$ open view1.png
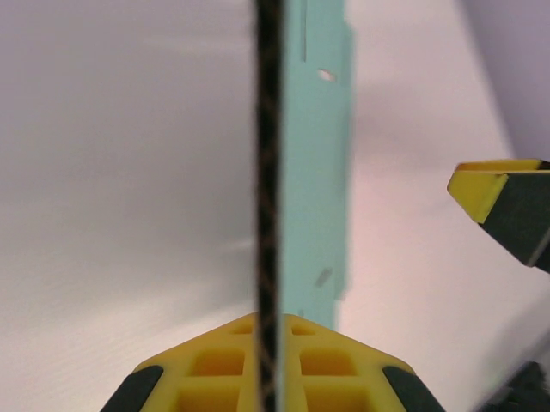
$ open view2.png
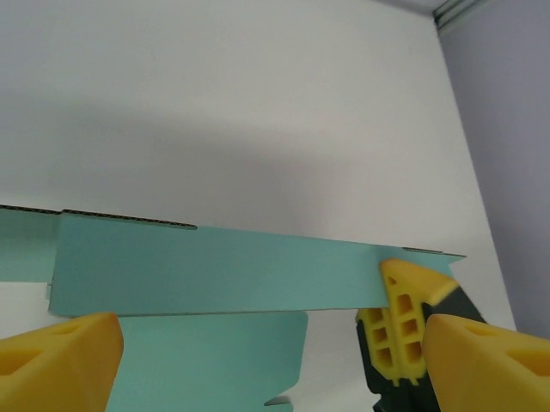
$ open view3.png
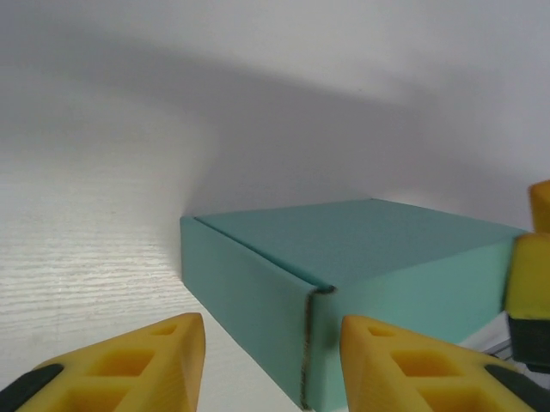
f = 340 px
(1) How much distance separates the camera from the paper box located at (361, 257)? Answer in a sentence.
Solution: In this image, the depth of the paper box located at (361, 257) is roughly 12.0 centimeters.
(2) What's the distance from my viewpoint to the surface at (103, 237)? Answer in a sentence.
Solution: The surface at (103, 237) lies at roughly 15.2 centimeters from the camera.
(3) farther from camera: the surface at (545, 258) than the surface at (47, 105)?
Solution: yep
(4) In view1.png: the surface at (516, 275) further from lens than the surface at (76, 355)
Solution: yep
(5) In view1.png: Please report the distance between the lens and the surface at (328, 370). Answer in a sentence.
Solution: The distance from the camera to the surface at (328, 370) is 7.2 centimeters.
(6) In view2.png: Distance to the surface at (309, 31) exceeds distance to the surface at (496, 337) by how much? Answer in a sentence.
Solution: Along the optical axis, the surface at (309, 31) is offset behind the surface at (496, 337) by 38.1 centimeters.
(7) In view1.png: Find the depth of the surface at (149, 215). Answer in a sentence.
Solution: Looking through the camera, the surface at (149, 215) is about 26.5 centimeters away.
